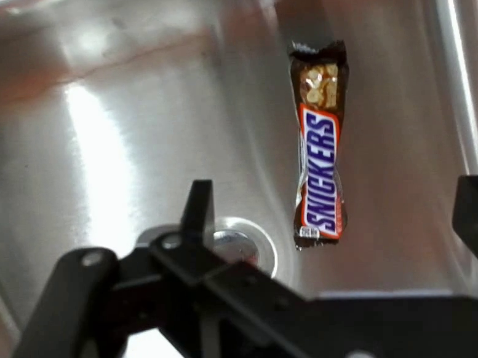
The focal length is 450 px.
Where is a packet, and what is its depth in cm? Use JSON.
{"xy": [321, 167], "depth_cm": 27.0}
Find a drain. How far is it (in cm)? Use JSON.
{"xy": [245, 243], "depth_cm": 31.3}
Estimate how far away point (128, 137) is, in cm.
29.2
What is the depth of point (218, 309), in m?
0.09
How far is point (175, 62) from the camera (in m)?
0.28
